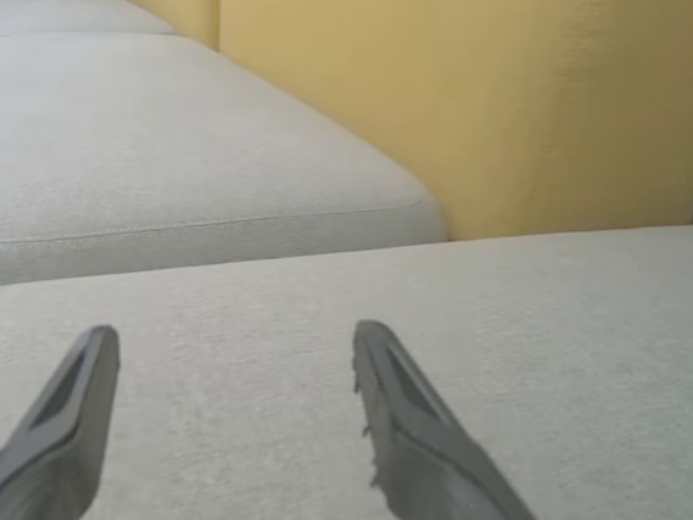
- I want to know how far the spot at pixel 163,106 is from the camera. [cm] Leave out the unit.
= 78.2
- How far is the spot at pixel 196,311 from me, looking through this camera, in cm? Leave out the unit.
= 35.3
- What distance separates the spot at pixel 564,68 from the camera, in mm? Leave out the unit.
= 645
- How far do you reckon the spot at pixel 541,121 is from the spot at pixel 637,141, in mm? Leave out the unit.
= 115
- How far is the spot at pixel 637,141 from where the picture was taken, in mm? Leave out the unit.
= 704
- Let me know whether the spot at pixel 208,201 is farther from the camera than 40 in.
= no
